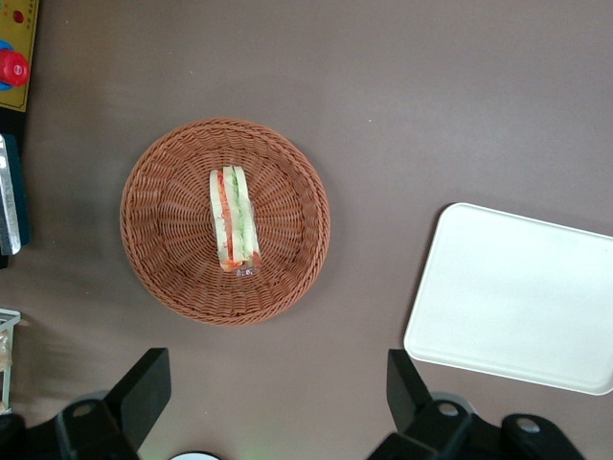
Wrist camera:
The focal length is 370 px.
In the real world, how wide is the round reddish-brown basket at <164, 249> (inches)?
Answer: The round reddish-brown basket at <164, 249>: about 11.6 in.
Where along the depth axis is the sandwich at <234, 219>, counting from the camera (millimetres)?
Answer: I'd say 478 mm.
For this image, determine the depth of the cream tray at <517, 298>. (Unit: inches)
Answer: Maybe 23.6 in.
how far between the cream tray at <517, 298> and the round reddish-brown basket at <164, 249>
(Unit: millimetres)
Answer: Roughly 565 mm in a straight line.
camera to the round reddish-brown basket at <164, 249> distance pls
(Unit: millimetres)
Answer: It's about 563 mm away.
